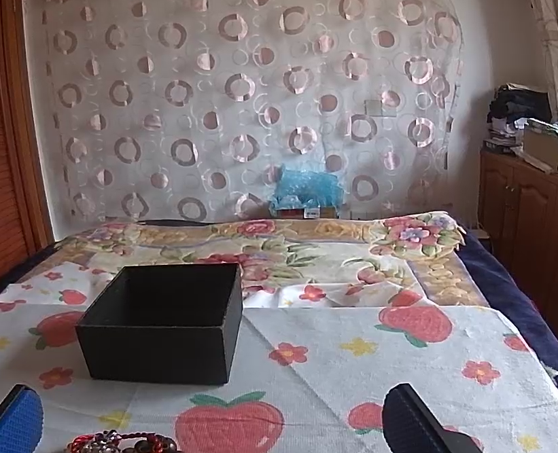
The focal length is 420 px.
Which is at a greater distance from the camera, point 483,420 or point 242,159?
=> point 242,159
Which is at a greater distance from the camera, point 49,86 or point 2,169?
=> point 49,86
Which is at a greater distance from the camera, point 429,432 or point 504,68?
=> point 504,68
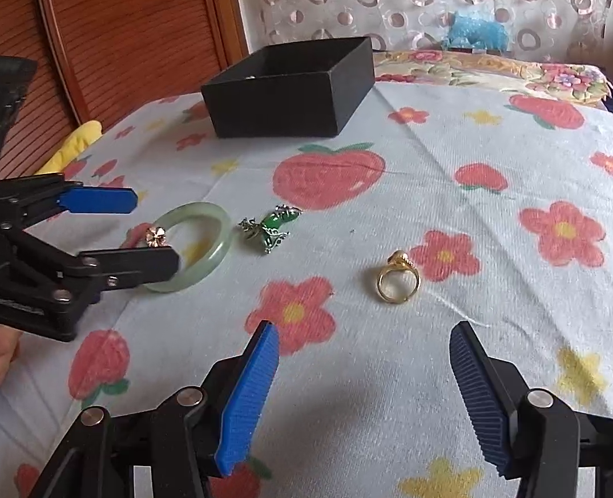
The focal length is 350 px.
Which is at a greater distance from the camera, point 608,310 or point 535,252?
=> point 535,252
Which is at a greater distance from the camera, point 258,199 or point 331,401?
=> point 258,199
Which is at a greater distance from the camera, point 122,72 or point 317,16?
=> point 317,16
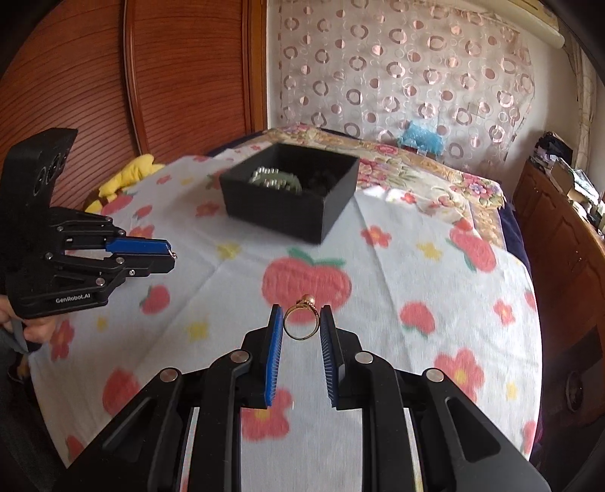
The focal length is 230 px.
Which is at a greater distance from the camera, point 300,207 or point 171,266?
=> point 300,207
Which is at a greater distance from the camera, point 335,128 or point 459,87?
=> point 335,128
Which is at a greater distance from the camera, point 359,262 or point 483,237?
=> point 483,237
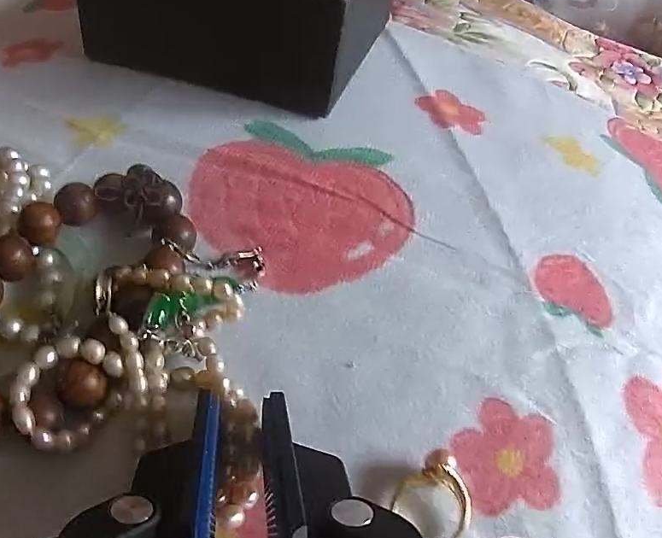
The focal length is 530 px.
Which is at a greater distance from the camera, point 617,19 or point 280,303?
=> point 617,19
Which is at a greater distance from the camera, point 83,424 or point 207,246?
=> point 207,246
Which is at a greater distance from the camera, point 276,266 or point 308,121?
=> point 308,121
